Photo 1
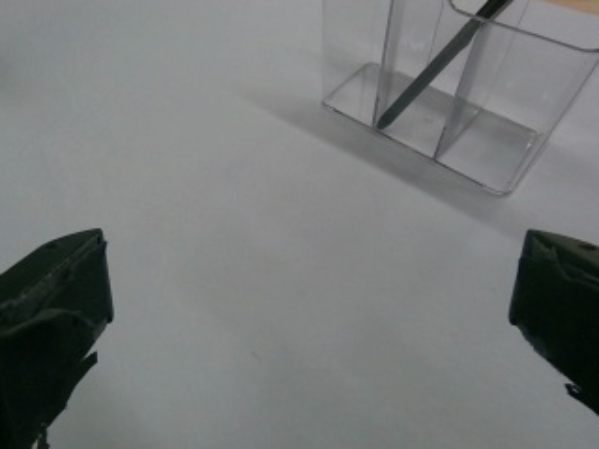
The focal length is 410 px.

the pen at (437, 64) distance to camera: 19 centimetres.
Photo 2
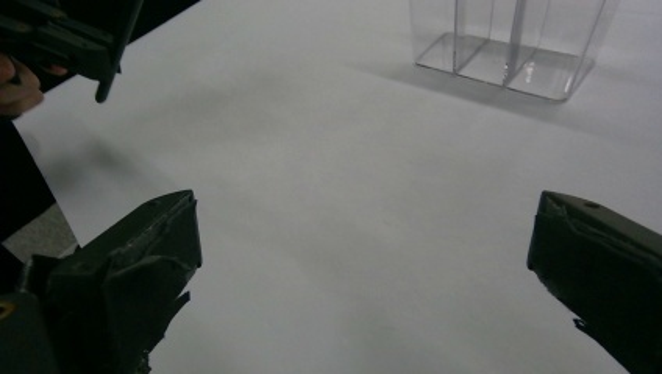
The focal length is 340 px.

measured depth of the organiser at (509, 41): 23 centimetres.
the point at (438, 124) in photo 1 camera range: 22 centimetres.
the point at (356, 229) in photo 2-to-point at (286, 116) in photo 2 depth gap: 9 centimetres.
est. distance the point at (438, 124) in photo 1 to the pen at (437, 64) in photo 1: 3 centimetres.
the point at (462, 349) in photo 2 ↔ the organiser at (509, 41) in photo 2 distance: 20 centimetres.
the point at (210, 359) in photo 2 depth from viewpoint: 19 centimetres.
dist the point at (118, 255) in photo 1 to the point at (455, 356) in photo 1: 17 centimetres.
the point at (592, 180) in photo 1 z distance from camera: 23 centimetres.
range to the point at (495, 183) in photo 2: 21 centimetres.
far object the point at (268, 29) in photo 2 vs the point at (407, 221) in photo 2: The point at (268, 29) in photo 2.
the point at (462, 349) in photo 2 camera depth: 16 centimetres.
